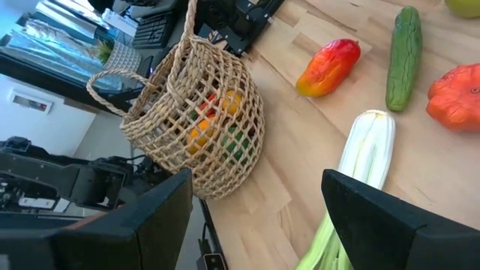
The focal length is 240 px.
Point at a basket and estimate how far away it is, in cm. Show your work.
Position in the image: (193, 121)
Edge pixels: (142, 149), (246, 68)
Span in pixels = sqrt((246 - 142)^2 + (149 - 68)^2) = 132 px
Real span ≈ 23.9 cm
Depth = focal length * real span / span in pixels = 240 * 23.9 / 132 = 43.5 cm
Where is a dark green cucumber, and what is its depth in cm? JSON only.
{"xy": [406, 49], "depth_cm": 33.6}
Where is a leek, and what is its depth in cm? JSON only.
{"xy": [365, 158], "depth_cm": 32.2}
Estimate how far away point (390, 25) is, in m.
0.393
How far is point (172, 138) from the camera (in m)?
0.400
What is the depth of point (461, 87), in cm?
25.6
